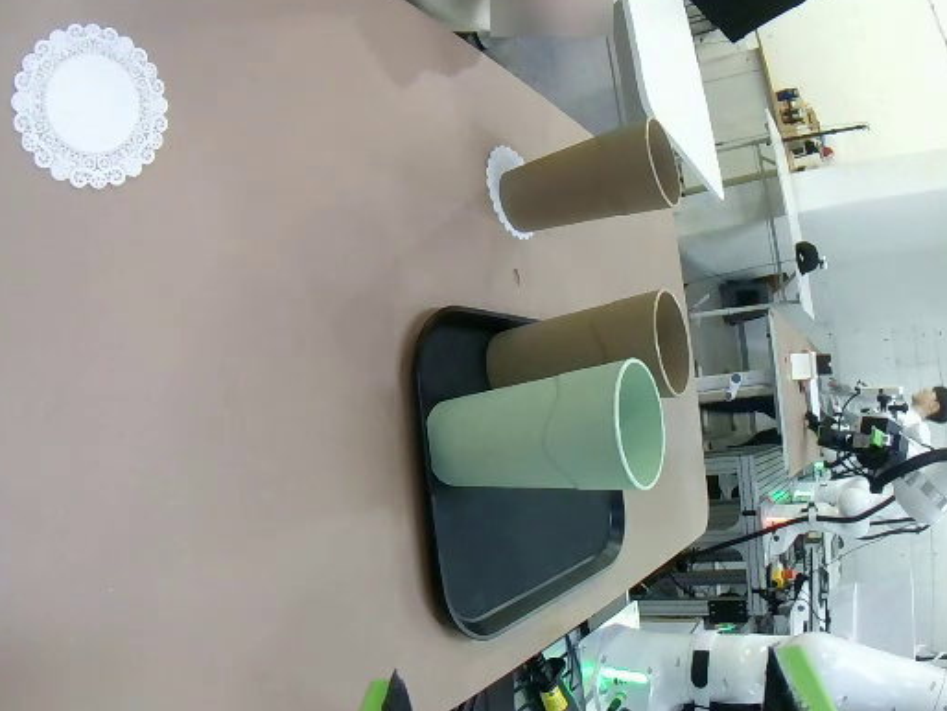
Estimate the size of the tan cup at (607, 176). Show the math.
True size ~ 16.7 cm
Opposite edges: (501, 203), (673, 160)
Size in the image = sqrt((673 - 501)**2 + (203 - 160)**2) = 177 px
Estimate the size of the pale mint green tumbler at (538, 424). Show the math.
True size ~ 17.0 cm
Opposite edges: (428, 424), (664, 424)
Size in the image = 664 - 428 = 236 px
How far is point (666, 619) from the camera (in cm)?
247.2
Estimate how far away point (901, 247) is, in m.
4.493
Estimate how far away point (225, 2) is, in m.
0.324
